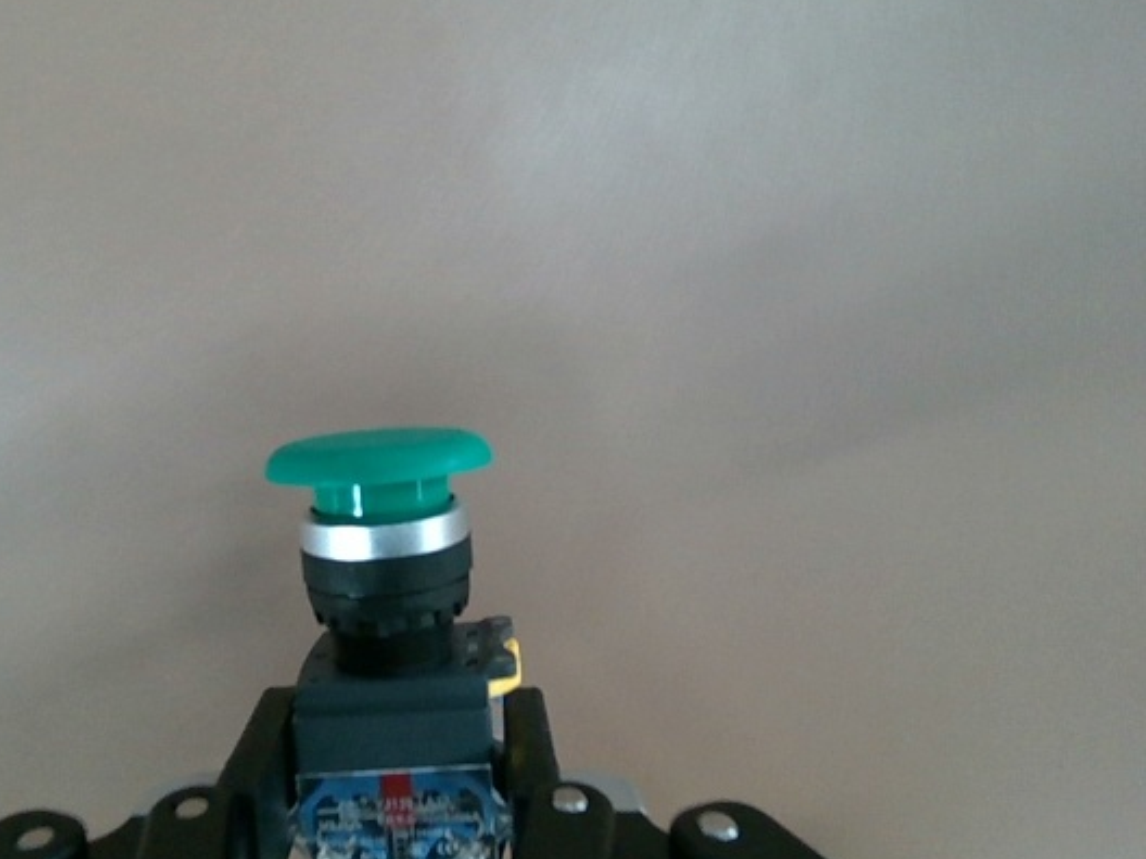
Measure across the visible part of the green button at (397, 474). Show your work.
Actual span ≈ 3.5 cm
Endpoints: (275, 483), (472, 470)
Apparent span = √((472 - 275)² + (483 - 470)²) = 197 px
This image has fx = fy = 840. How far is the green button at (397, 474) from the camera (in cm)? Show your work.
Depth = focal length · actual span / apparent span = 840 · 3.5 / 197 = 14.9 cm
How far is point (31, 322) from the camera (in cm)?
30.1
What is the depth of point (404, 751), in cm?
13.9
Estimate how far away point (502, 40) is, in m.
0.279
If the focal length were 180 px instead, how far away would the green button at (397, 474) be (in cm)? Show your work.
Depth = focal length · actual span / apparent span = 180 · 3.5 / 197 = 3.2 cm
